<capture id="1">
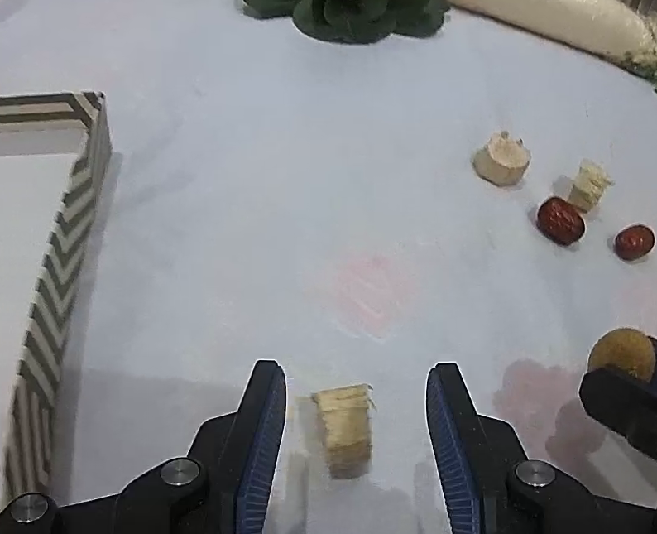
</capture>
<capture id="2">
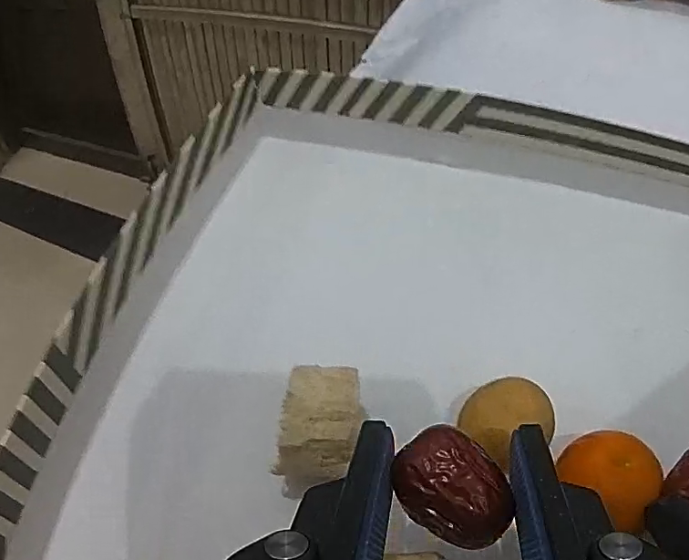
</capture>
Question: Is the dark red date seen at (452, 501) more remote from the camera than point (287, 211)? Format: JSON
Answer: {"answer": false}

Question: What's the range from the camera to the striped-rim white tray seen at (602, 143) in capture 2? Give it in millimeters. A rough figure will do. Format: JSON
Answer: {"answer_mm": 207}

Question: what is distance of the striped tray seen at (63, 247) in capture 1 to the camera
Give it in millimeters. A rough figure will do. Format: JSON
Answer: {"answer_mm": 172}

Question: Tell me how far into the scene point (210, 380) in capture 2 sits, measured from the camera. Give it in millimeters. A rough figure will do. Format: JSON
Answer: {"answer_mm": 177}

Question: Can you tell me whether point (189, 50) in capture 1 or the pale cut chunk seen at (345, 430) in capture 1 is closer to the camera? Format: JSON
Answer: {"answer": "pale cut chunk seen at (345, 430) in capture 1"}

